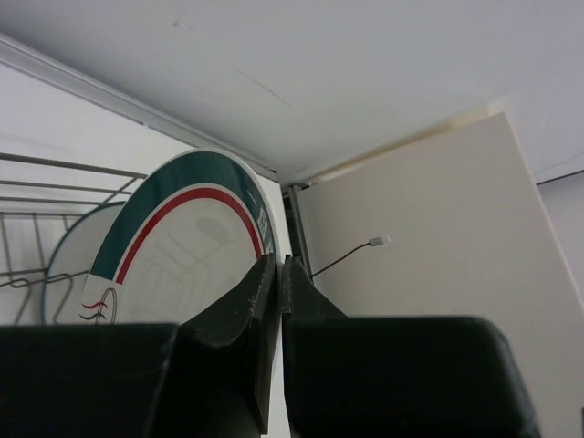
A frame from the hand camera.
checking depth order, the surface at x=261, y=311 or the surface at x=39, y=236 nearer the camera? -> the surface at x=261, y=311
The surface at x=512, y=155 closer than 20 inches to the lens? Return a boolean. -> false
How distant is the surface at x=330, y=246 from the surface at x=491, y=319? Give it in inches. -> 17.8 inches
Find the distance between the surface at x=500, y=279 and the camera. Give it in inches. -> 32.2 inches
I'd like the distance from the camera to the surface at x=246, y=296. Give it in inches. -> 3.8 inches
Find the real distance, not the image one, between the surface at x=512, y=155 and the surface at x=39, y=236. Give it in inches. -> 36.6 inches
